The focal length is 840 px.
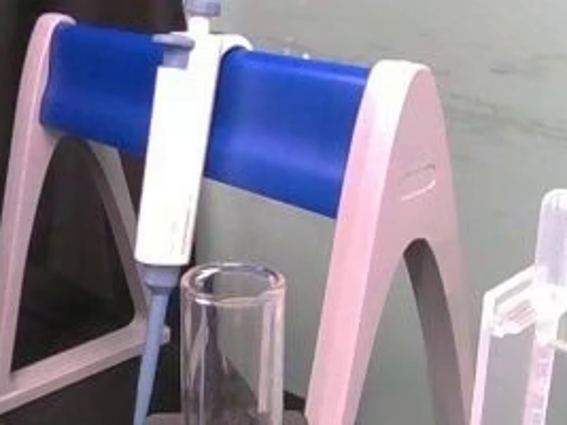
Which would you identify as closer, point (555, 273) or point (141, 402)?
point (555, 273)

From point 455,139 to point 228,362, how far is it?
710 millimetres

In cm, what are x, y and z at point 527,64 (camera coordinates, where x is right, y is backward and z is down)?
(20.7, -75.0, -12.8)

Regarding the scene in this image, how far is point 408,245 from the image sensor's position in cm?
38.8

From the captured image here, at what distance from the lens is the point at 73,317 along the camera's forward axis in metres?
0.72

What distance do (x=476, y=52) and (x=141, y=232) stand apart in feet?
1.48

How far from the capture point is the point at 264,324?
137 mm

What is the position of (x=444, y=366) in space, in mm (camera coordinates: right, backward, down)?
(83, -462, 81)

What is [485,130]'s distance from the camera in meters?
0.80

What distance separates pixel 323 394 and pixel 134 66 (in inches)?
8.44

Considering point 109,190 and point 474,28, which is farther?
point 474,28

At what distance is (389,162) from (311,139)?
0.157 ft

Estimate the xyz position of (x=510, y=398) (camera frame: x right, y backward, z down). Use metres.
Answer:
(0.094, -0.372, 0.078)

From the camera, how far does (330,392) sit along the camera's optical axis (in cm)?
38.5

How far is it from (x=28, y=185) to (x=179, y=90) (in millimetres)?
195

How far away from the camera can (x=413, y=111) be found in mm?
364

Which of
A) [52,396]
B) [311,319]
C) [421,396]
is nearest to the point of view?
[52,396]

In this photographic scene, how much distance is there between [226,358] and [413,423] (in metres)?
0.86

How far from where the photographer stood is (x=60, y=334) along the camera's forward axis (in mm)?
693

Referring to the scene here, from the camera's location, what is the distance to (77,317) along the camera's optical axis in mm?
718

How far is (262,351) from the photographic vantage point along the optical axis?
138 mm

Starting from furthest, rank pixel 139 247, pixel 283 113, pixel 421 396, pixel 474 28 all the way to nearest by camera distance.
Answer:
1. pixel 421 396
2. pixel 474 28
3. pixel 139 247
4. pixel 283 113

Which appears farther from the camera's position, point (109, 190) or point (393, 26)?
point (393, 26)
